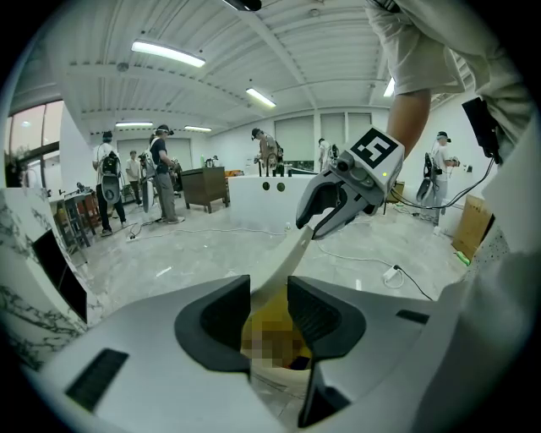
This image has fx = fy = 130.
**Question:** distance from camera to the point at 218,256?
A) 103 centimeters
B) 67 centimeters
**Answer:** A

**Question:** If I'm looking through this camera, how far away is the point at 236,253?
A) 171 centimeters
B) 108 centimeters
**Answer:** B

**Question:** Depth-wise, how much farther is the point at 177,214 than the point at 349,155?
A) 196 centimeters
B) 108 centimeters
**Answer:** A

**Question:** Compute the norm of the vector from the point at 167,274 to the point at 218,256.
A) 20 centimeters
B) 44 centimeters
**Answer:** B

